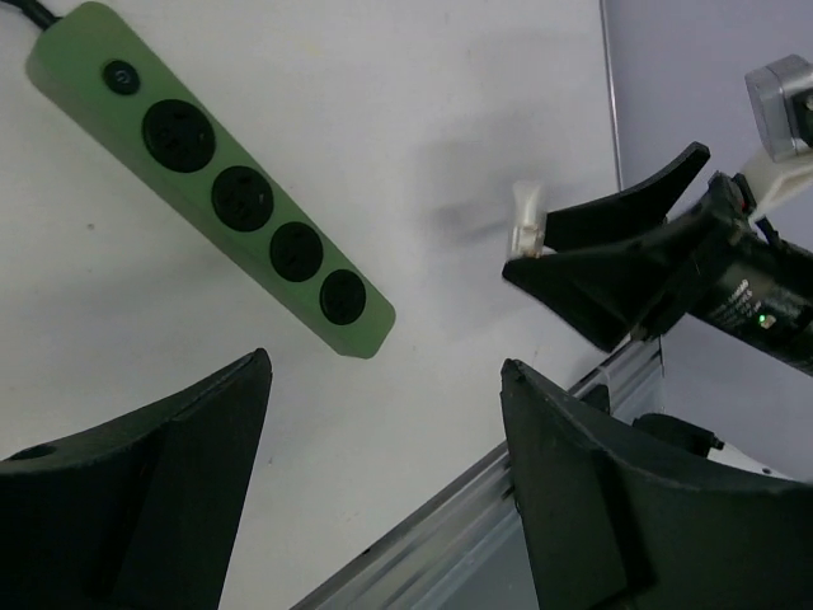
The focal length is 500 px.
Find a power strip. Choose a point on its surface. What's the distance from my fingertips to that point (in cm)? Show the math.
Where the fingertips would meet: at (384, 367), depth ≈ 14.9 cm
Power strip: at (92, 64), depth ≈ 22.9 cm
Forward = object depth − fingertip depth = 22.9 − 14.9 = 8.0 cm
Right of the fingertips ≈ -14.0 cm
Down from the fingertips ≈ -13.1 cm
Distance = √(forward² + right² + down²) = √(8.0² + (-14.0)² + (-13.1)²) = 20.8 cm
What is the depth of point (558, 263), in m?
0.28
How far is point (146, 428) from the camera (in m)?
0.09
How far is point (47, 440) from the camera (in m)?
0.25
